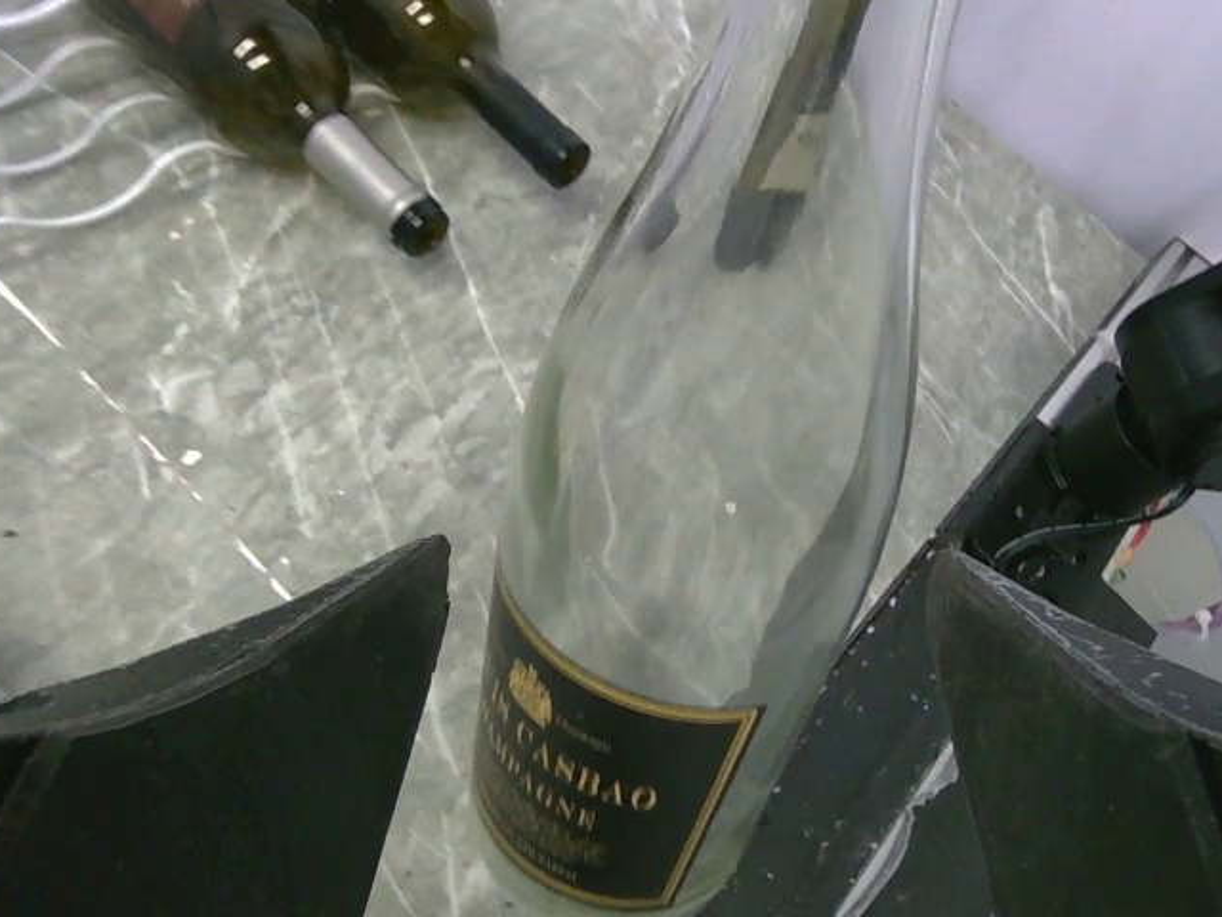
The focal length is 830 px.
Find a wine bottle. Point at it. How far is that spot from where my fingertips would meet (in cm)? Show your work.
Where the fingertips would meet: at (685, 561), depth ≈ 14.9 cm
Wine bottle: at (258, 67), depth ≈ 37.2 cm
Ahead = object depth - fingertip depth = 37.2 - 14.9 = 22.3 cm
Right of the fingertips ≈ -20.4 cm
Down from the fingertips ≈ -19.8 cm
Total distance = √(ahead² + right² + down²) = √(22.3² + (-20.4)² + (-19.8)²) = 36.1 cm
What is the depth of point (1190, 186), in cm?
62.5
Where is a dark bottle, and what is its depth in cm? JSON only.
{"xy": [421, 39], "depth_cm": 41.9}
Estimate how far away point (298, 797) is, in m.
0.10
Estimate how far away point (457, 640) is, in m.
0.34
